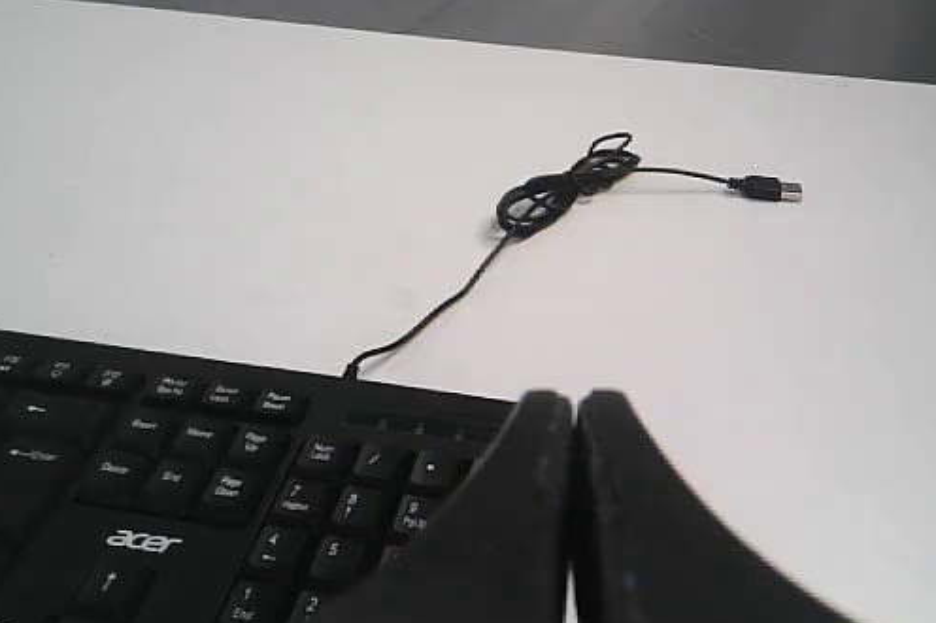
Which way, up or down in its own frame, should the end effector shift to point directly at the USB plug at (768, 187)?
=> down
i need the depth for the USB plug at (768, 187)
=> about 51.3 cm
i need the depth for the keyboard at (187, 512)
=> about 29.7 cm
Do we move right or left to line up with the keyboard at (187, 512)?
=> left
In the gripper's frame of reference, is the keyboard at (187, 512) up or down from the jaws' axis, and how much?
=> down by 10.9 cm
